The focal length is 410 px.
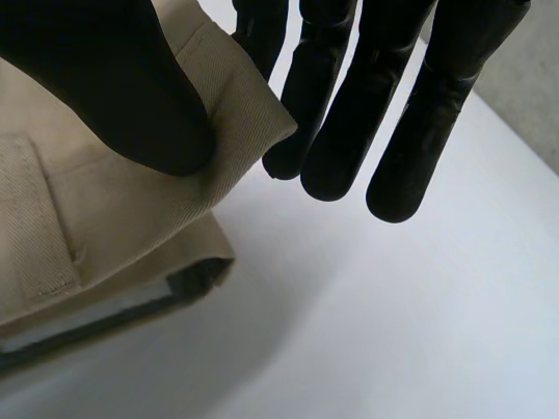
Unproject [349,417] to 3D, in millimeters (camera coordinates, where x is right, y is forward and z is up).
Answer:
(36, 211, -107)

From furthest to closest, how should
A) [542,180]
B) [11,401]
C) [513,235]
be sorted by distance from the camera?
[542,180] > [513,235] > [11,401]

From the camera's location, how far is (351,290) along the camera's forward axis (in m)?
0.256

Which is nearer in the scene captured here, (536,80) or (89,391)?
(89,391)

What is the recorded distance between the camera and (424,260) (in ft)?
1.018

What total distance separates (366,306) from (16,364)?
18.5cm

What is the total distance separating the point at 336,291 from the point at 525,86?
517mm

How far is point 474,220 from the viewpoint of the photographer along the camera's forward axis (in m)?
0.385

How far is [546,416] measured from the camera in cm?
28.9

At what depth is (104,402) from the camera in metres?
0.163

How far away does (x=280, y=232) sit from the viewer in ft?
0.840

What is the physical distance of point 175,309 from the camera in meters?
0.195

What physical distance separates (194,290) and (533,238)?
380 millimetres

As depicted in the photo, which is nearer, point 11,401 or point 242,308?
point 11,401

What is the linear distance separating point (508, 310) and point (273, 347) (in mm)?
226

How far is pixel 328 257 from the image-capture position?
262 mm

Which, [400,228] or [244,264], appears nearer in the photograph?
[244,264]

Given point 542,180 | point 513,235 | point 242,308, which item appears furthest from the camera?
point 542,180

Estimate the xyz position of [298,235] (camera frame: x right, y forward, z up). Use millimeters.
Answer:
(12, 261, -16)

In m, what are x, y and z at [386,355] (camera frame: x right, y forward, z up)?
(0.063, 0.243, -0.086)

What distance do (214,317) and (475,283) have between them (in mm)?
226

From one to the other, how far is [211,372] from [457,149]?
1.282 ft

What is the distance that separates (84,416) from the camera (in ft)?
0.518
